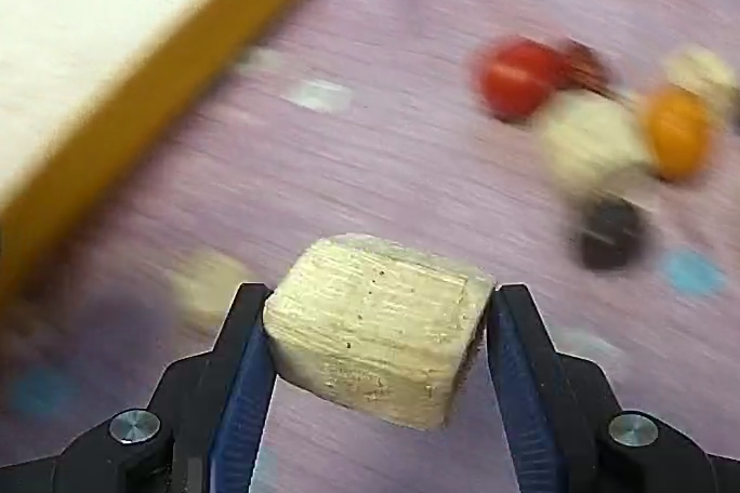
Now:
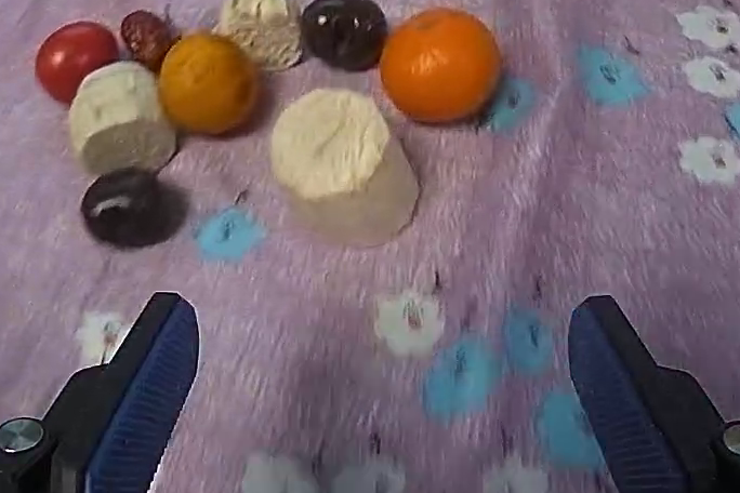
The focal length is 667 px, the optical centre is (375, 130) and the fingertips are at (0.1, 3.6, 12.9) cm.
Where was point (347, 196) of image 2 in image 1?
out of view
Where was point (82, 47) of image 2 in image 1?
[539, 67]
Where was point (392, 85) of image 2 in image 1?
out of view
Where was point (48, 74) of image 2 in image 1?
[499, 84]
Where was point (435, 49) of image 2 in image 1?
out of view
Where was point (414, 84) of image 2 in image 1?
out of view
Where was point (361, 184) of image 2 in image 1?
out of view
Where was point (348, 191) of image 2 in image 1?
out of view
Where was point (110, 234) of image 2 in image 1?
[588, 256]
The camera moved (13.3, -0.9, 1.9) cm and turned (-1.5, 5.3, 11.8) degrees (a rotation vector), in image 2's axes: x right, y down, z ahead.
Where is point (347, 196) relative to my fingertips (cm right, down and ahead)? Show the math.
Same point in image 1: out of view, so can't triangulate
Depth ~ 16.2 cm
Right of the camera = (x - centre x) * depth / focal length = (347 - 375) * 16.2 / 667 = -0.7 cm
Down from the camera = (y - centre y) * depth / focal length = (196 - 130) * 16.2 / 667 = 1.6 cm
From the fingertips = (right, down, depth) - fingertips = (-0.7, 1.6, 16.2) - (0.1, 3.6, 12.9) = (-0.8, -2.0, 3.3) cm
Between the fingers? no
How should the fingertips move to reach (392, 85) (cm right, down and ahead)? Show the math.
Same point in image 1: out of view, so can't triangulate
Depth ~ 19.2 cm
Right of the camera = (x - centre x) * depth / focal length = (392 - 375) * 19.2 / 667 = 0.5 cm
Down from the camera = (y - centre y) * depth / focal length = (85 - 130) * 19.2 / 667 = -1.3 cm
From the fingertips = (right, down, depth) - fingertips = (0.5, -1.3, 19.2) - (0.1, 3.6, 12.9) = (0.4, -4.9, 6.3) cm
Between the fingers? no
